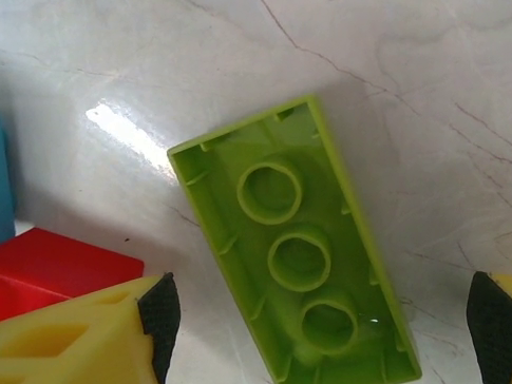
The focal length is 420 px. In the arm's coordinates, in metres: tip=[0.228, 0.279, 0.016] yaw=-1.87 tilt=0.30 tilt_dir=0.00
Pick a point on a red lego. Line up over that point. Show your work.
Red lego: pixel (40, 268)
Where the gripper would land: (322, 297)
Error right in the picture ≈ -0.064 m
Error up in the picture ≈ 0.006 m
Picture right, in the arm's axes = (cos(yaw), sin(yaw)) = (cos(-1.87), sin(-1.87)) = (-0.295, -0.956)
Picture up, in the arm's axes = (-sin(yaw), cos(yaw)) = (0.956, -0.295)
Move = error right × picture right + error up × picture up = -0.064 × (-0.295, -0.956) + 0.006 × (0.956, -0.295) = (0.025, 0.059) m
Target = tip + move = (0.228, 0.279) + (0.025, 0.059) = (0.253, 0.338) m
Length of the move = √(0.025² + 0.059²) = 0.064 m
Lined up before the move (within 0.02 m)? 0.064 ≥ 0.02, so no
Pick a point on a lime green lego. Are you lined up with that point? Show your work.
Lime green lego: pixel (265, 184)
Where the gripper would land: (322, 297)
Error right in the picture ≈ -0.012 m
Error up in the picture ≈ 0.026 m
Picture right, in the arm's axes = (cos(yaw), sin(yaw)) = (cos(-1.87), sin(-1.87)) = (-0.295, -0.956)
Picture up, in the arm's axes = (-sin(yaw), cos(yaw)) = (0.956, -0.295)
Move = error right × picture right + error up × picture up = -0.012 × (-0.295, -0.956) + 0.026 × (0.956, -0.295) = (0.028, 0.004) m
Target = tip + move = (0.228, 0.279) + (0.028, 0.004) = (0.256, 0.283) m
Length of the move = √(0.028² + 0.004²) = 0.028 m
Lined up (within 0.02 m)? 0.028 ≥ 0.02, so no
